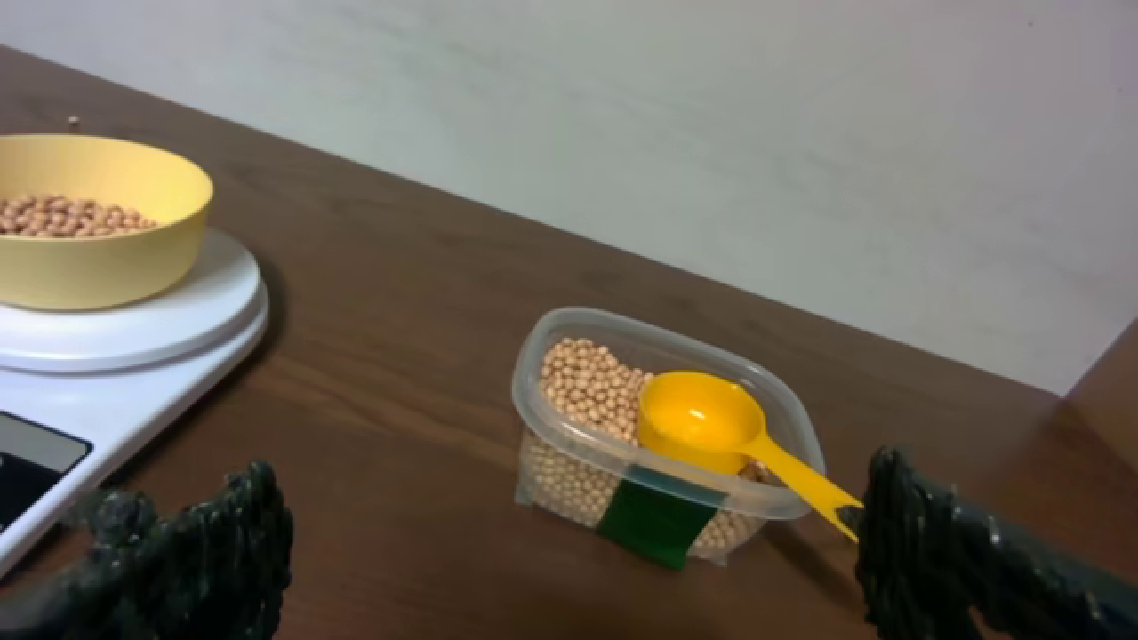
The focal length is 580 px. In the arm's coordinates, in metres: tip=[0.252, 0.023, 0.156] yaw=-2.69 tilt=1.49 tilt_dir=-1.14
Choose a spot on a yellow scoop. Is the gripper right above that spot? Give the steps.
Yellow scoop: pixel (701, 424)
Going straight down, the gripper lands: below the image
Offset right in the image ≈ 0.103 m
Offset up in the image ≈ 0.175 m
Image right, in the arm's axes = (cos(yaw), sin(yaw)) = (cos(-2.69), sin(-2.69)) = (-0.900, -0.436)
Image up, in the arm's axes = (-sin(yaw), cos(yaw)) = (0.436, -0.900)
Move = offset right × image right + offset up × image up = 0.103 × (-0.900, -0.436) + 0.175 × (0.436, -0.900) = (-0.016, -0.202) m
New position = tip + move = (0.252, 0.023) + (-0.016, -0.202) = (0.236, -0.179) m
Distance to move = √((-0.016)² + (-0.202)²) = 0.203 m
Lined up (within 0.02 m)? 0.203 ≥ 0.02, so no
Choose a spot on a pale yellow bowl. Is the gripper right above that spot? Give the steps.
Pale yellow bowl: pixel (73, 274)
Going straight down, the gripper lands: below the image
Offset right in the image ≈ -0.198 m
Offset up in the image ≈ 0.158 m
Image right, in the arm's axes = (cos(yaw), sin(yaw)) = (cos(-2.69), sin(-2.69)) = (-0.900, -0.436)
Image up, in the arm's axes = (-sin(yaw), cos(yaw)) = (0.436, -0.900)
Move = offset right × image right + offset up × image up = -0.198 × (-0.900, -0.436) + 0.158 × (0.436, -0.900) = (0.247, -0.056) m
New position = tip + move = (0.252, 0.023) + (0.247, -0.056) = (0.499, -0.033) m
Distance to move = √(0.247² + (-0.056)²) = 0.253 m
Lined up (within 0.02 m)? 0.253 ≥ 0.02, so no
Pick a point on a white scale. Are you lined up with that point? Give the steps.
White scale: pixel (109, 370)
Going straight down, the gripper lands: below the image
Offset right in the image ≈ -0.186 m
Offset up in the image ≈ 0.153 m
Image right, in the arm's axes = (cos(yaw), sin(yaw)) = (cos(-2.69), sin(-2.69)) = (-0.900, -0.436)
Image up, in the arm's axes = (-sin(yaw), cos(yaw)) = (0.436, -0.900)
Move = offset right × image right + offset up × image up = -0.186 × (-0.900, -0.436) + 0.153 × (0.436, -0.900) = (0.234, -0.057) m
New position = tip + move = (0.252, 0.023) + (0.234, -0.057) = (0.486, -0.034) m
Distance to move = √(0.234² + (-0.057)²) = 0.241 m
Lined up (within 0.02 m)? 0.241 ≥ 0.02, so no
